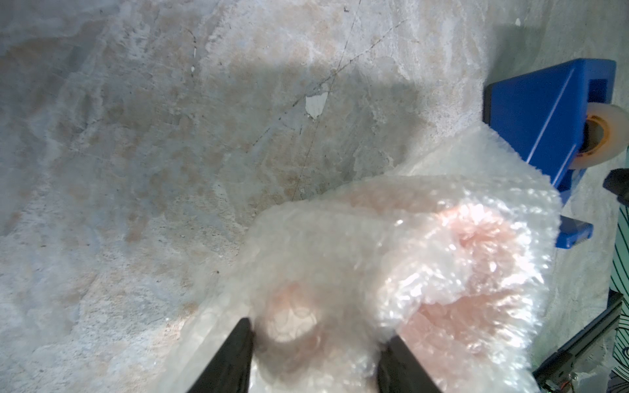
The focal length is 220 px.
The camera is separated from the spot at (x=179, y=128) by 13.2 centimeters.
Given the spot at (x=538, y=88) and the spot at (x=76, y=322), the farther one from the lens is the spot at (x=538, y=88).
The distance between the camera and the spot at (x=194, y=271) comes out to 14.5 centimeters.
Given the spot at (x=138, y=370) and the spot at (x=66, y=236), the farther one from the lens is the spot at (x=138, y=370).
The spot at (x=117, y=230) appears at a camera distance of 12.7 centimeters.
